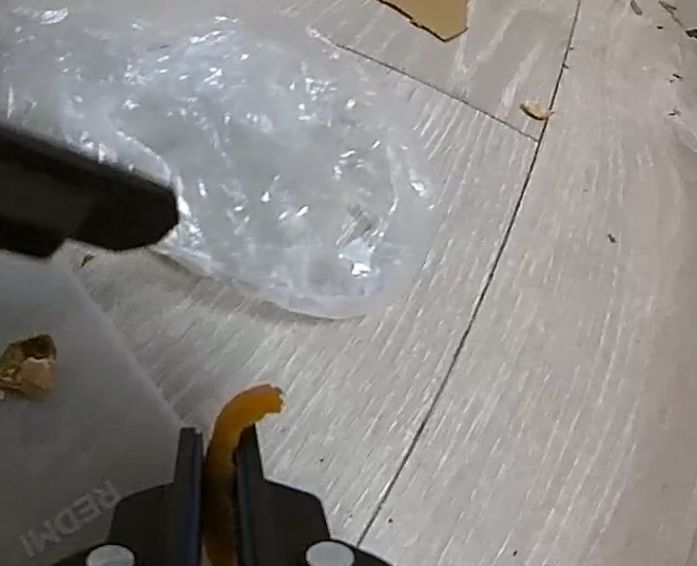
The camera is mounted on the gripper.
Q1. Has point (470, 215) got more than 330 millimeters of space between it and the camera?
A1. No

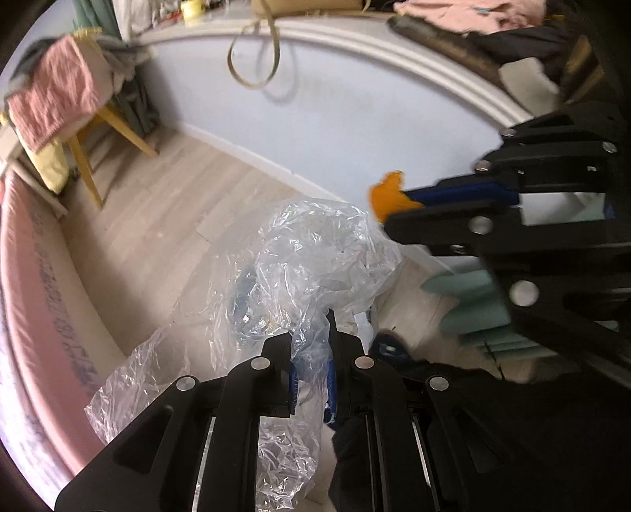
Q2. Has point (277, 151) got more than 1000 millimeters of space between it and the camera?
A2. No

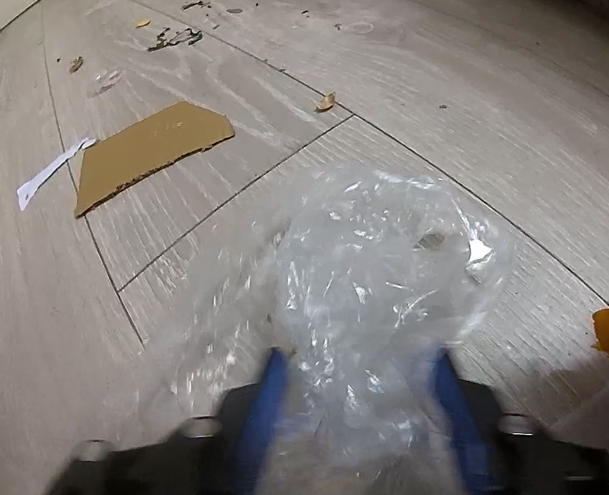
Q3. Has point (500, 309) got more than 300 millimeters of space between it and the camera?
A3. No

